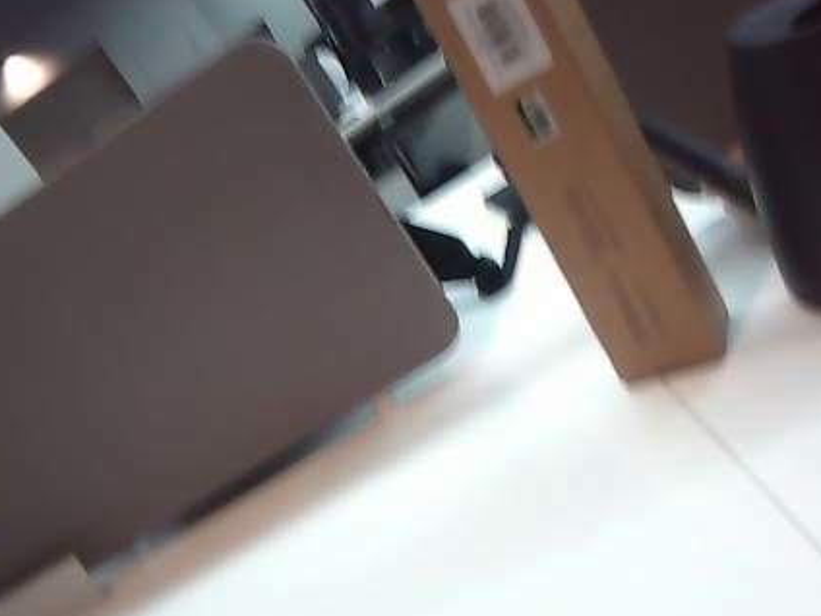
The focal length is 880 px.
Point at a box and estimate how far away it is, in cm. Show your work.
Position in the image: (502, 12)
Opposite edges: (519, 189), (639, 130)
Apparent span = sqrt((639 - 519)**2 + (189 - 130)**2) = 134 px
Real span ~ 8.1 cm
Depth = focal length * real span / apparent span = 880 * 8.1 / 134 = 53.2 cm
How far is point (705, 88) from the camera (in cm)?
69.3
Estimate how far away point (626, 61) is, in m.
0.690
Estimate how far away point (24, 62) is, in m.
3.993
